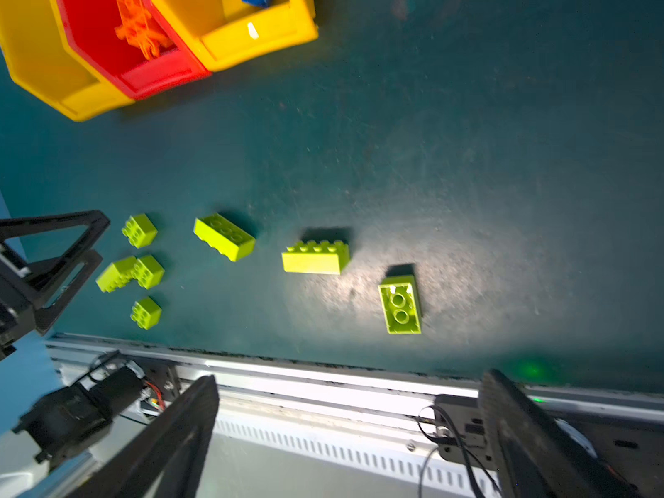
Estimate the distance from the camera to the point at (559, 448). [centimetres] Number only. 6.4
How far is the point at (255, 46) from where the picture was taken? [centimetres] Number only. 24.1
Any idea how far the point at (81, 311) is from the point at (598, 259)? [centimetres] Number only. 78.2
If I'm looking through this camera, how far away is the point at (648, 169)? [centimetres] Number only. 19.0
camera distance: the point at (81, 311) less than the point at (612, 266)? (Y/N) N
